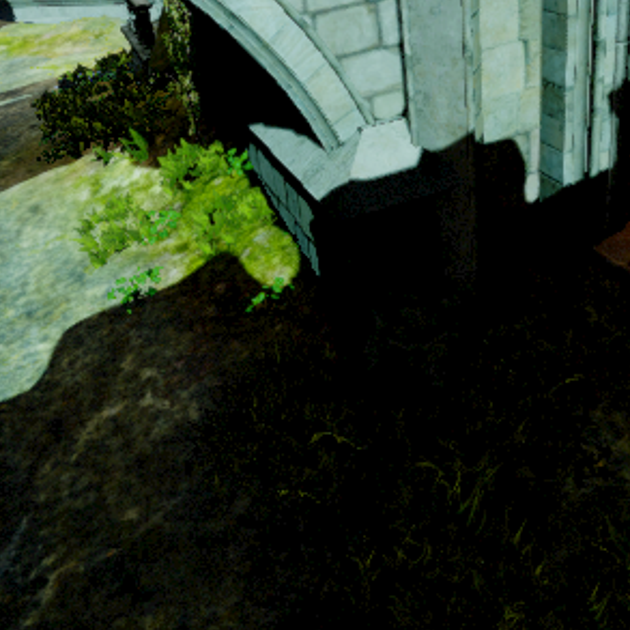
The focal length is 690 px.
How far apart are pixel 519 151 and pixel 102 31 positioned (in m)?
16.9

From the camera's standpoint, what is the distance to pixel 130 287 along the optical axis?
8.24 meters

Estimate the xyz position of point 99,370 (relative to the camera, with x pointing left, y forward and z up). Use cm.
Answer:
(212, 743, -47)

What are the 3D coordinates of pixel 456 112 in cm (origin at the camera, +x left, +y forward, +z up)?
(-124, 565, 177)

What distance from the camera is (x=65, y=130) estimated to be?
12091mm

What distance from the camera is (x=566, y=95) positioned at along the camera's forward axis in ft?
19.5

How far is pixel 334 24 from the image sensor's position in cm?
552

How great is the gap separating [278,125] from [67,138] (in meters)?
5.44

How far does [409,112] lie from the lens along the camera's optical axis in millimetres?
5816

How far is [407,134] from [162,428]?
137 inches

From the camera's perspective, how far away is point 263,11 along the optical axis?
5.26 meters

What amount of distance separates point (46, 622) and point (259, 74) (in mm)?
5851

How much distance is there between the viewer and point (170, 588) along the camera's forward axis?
5552 mm

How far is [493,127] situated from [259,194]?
3164 mm

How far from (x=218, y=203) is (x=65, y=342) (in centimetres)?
230

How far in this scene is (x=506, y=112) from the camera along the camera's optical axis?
20.5 feet

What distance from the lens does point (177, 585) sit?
555 cm

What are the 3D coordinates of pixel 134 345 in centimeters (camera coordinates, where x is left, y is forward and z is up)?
(183, 758, -22)
